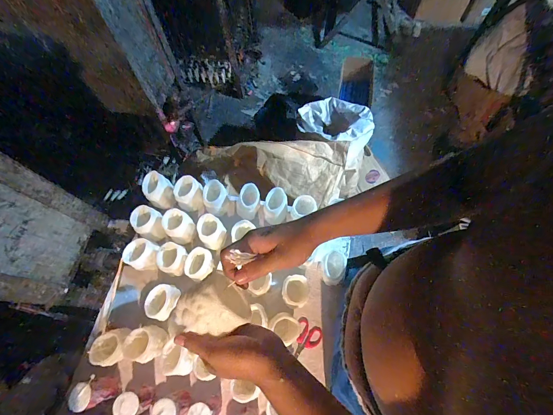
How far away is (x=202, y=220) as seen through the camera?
70.3 centimetres

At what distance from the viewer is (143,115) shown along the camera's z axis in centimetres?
103.9

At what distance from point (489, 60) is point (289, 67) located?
3.923 ft

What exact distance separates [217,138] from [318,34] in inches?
41.79

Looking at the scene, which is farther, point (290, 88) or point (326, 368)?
point (290, 88)

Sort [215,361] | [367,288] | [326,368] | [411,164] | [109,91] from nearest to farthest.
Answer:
[215,361] < [367,288] < [326,368] < [109,91] < [411,164]

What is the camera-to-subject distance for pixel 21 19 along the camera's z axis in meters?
0.740

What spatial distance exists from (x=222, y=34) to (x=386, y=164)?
3.906 feet

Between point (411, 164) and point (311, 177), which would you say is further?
point (411, 164)

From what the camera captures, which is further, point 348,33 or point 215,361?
point 348,33

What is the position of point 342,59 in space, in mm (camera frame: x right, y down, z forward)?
(485, -1089, 2041)

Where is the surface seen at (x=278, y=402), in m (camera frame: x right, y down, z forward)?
(0.002, 0.227, 0.323)

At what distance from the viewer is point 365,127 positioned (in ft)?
3.598

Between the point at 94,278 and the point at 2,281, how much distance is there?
0.223 m

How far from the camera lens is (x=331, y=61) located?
6.624ft

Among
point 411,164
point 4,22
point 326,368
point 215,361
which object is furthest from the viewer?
point 411,164

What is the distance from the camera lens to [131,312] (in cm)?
71.4

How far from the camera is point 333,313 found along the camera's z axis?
0.700 m

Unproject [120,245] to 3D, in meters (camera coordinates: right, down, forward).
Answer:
(-0.433, 0.106, 0.770)

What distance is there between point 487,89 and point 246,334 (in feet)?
6.925

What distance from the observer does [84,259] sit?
2.412 feet

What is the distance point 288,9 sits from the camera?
6.370ft

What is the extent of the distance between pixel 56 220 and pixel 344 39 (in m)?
2.092
